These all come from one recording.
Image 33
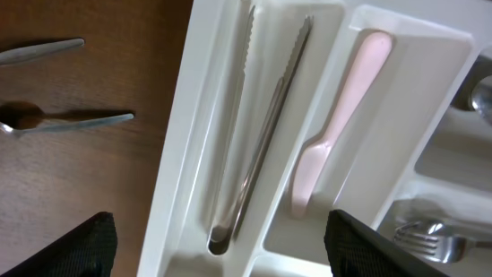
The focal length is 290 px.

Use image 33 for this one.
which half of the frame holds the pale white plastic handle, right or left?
Right
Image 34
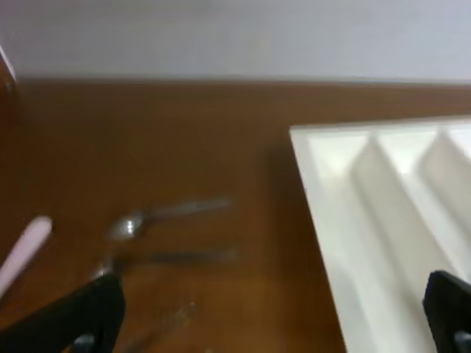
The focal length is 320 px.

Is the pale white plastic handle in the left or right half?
Left
